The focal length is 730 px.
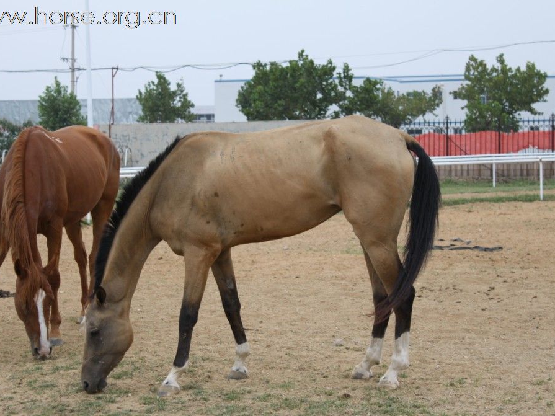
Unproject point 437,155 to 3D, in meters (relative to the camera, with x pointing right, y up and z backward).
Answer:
(6.08, 2.00, -27.94)

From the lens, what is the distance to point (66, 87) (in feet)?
125

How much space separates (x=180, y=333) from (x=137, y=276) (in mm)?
574

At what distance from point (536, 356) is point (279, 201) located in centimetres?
246

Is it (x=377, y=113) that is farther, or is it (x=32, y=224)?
(x=377, y=113)

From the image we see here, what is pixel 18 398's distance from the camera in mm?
5113

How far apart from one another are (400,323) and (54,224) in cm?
321

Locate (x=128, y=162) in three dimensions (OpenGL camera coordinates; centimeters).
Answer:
(-573, 173, -2813)

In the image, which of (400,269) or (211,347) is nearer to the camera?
(400,269)

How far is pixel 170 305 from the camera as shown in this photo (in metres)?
8.19

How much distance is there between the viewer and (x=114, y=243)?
545 cm

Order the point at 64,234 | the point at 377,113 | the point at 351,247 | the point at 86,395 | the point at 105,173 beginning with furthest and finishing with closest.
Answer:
the point at 377,113 → the point at 64,234 → the point at 351,247 → the point at 105,173 → the point at 86,395

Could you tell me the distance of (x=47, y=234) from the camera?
6.62 metres

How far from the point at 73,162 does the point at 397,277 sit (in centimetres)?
362

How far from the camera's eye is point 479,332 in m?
6.71

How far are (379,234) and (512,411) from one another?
1.45m

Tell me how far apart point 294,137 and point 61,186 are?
2.39 m

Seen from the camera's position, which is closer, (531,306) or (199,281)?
(199,281)

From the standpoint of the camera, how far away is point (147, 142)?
28581mm

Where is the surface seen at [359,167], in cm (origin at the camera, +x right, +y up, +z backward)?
(58, 29, -522)

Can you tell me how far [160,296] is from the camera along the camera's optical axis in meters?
8.69

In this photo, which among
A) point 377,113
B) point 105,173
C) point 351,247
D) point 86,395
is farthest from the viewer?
point 377,113

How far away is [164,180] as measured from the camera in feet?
18.2
